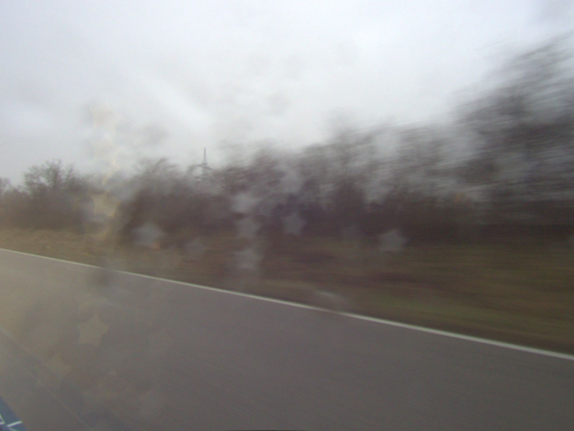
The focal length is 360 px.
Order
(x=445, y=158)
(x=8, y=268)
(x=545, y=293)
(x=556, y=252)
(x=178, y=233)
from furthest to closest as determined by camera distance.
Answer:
(x=178, y=233), (x=8, y=268), (x=445, y=158), (x=556, y=252), (x=545, y=293)

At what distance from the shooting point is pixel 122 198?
2078cm

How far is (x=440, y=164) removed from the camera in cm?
948

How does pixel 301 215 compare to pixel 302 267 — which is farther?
pixel 301 215

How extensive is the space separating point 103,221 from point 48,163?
21.5m

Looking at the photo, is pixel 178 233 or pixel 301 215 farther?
pixel 178 233

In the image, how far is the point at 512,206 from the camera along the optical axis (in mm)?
8659

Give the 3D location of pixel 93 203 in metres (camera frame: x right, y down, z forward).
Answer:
(-13.12, -0.77, 23.61)

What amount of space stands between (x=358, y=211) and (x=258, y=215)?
4.39m

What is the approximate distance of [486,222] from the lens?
860 cm

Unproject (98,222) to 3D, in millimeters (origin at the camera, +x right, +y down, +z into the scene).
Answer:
(-12599, 478, 23290)

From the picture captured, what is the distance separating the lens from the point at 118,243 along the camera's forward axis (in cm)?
1792

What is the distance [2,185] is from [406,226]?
62.3 m

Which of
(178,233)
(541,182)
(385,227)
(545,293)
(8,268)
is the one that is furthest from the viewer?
(178,233)

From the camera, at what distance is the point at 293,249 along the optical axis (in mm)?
11174

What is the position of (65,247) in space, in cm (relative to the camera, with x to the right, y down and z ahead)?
(-1304, 185, 2046)

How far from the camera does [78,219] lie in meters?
24.1

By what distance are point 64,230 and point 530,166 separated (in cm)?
2660

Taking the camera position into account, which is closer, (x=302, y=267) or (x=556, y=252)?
(x=556, y=252)

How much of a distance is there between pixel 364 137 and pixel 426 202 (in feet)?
8.61

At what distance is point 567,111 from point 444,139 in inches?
95.9

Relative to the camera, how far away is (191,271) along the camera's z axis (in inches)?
443

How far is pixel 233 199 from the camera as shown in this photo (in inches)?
576
